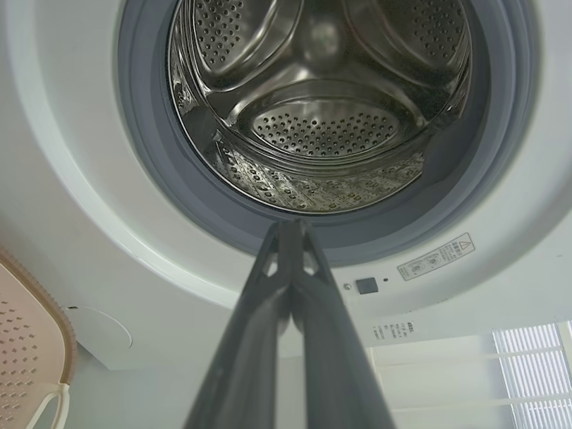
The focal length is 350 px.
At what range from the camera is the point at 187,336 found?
484 millimetres

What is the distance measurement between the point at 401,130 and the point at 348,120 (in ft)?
0.365

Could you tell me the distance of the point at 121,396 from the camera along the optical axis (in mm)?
627

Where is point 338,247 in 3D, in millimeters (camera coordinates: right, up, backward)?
(57, -36, -379)

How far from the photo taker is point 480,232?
0.344m

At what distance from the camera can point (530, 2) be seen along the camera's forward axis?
229 millimetres

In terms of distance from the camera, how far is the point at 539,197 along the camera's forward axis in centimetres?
30.9

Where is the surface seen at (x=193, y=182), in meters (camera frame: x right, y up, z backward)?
(-0.100, 0.034, -0.378)

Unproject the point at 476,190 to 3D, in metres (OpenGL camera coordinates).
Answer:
(0.177, 0.023, -0.317)

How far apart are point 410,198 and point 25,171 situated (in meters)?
0.399

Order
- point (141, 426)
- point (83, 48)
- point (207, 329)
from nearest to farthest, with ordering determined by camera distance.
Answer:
point (83, 48) < point (207, 329) < point (141, 426)

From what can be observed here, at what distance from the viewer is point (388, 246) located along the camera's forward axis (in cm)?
36.8

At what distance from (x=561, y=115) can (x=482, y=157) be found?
0.066m

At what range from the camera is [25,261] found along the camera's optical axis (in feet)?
1.429

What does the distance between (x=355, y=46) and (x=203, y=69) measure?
0.957 feet

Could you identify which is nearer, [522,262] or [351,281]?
[522,262]

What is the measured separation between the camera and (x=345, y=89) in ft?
2.173

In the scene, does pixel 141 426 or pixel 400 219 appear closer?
pixel 400 219

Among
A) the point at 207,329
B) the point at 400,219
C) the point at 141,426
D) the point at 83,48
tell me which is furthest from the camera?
the point at 141,426

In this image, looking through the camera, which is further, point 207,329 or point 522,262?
point 207,329

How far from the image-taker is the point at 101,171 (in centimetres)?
36.0

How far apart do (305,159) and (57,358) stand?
1.816 ft

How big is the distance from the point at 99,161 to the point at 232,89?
394mm
